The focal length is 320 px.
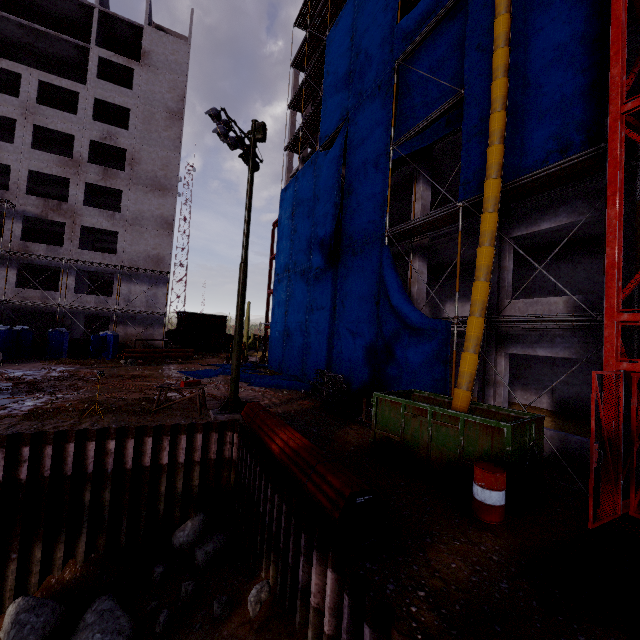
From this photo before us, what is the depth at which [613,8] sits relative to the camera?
6.39 m

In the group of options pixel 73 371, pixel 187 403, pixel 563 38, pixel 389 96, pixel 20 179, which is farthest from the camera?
pixel 20 179

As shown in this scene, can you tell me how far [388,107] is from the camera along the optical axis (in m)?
15.0

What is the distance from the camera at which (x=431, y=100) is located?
1320 centimetres

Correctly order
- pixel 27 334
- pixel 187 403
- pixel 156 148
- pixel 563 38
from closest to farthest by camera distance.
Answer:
1. pixel 563 38
2. pixel 187 403
3. pixel 27 334
4. pixel 156 148

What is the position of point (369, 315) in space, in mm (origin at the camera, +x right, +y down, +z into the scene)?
(2320, -211, 15000)

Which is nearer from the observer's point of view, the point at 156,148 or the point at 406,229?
the point at 406,229

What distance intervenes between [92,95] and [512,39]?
116ft

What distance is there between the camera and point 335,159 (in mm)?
19141

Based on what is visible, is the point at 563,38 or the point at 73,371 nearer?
the point at 563,38

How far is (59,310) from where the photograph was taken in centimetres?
2811

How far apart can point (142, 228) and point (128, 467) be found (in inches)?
1085

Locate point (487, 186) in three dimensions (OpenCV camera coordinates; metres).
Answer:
(4.77, -3.80, 9.11)

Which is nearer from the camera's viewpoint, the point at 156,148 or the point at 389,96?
the point at 389,96

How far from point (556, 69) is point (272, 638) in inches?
570

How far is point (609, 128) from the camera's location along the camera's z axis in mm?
6289

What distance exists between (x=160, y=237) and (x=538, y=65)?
31.7 meters

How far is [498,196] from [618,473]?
7.03 metres

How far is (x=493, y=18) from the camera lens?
10211mm

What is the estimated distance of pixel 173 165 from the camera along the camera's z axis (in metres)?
32.3

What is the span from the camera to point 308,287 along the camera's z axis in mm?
21641

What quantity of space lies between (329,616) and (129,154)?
37.7 meters

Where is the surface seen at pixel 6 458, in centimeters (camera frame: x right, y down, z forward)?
(-843, 373, 861)
